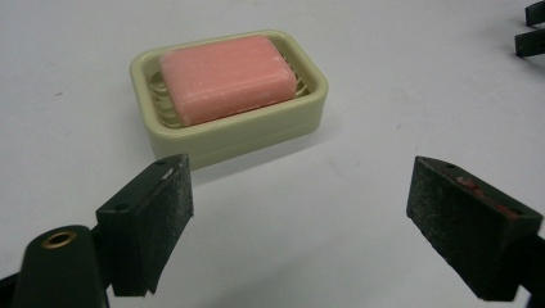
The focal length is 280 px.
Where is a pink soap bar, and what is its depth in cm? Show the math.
Location: (229, 77)
Opposite edges: (168, 91), (285, 61)
Apparent span = sqrt((285 - 168)**2 + (91 - 61)**2) = 121 px
Actual span ~ 7.5 cm
Depth = focal length * actual span / apparent span = 280 * 7.5 / 121 = 17.4 cm
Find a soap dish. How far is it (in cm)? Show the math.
Location: (224, 137)
Opposite edges: (142, 119), (314, 66)
Apparent span = sqrt((314 - 142)**2 + (119 - 66)**2) = 180 px
Actual span ~ 11.9 cm
Depth = focal length * actual span / apparent span = 280 * 11.9 / 180 = 18.5 cm
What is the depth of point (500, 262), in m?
0.063
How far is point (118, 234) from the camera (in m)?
0.063
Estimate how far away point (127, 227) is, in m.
0.063
